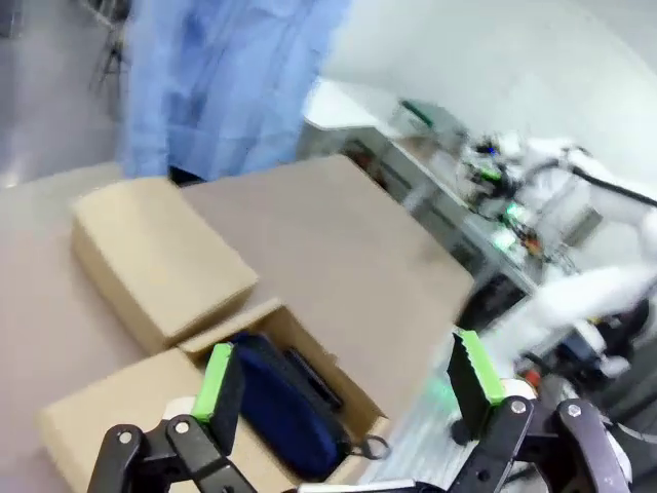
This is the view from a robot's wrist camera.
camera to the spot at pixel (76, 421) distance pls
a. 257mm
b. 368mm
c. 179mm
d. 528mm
a

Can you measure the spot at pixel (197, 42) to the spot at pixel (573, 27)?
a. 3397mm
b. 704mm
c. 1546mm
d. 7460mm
a

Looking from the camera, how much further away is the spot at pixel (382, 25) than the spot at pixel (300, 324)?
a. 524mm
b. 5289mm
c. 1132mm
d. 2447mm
d

